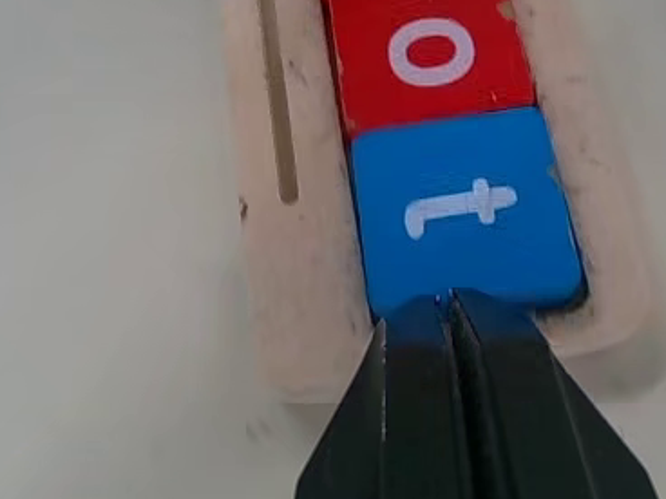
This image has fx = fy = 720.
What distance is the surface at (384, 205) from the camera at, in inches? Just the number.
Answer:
4
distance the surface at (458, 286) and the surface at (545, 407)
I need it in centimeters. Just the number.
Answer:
4
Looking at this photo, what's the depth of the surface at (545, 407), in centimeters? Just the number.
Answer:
7
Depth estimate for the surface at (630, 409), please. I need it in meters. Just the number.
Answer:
0.11
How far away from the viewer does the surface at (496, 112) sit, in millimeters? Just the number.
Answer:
111
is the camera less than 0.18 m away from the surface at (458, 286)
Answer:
Yes
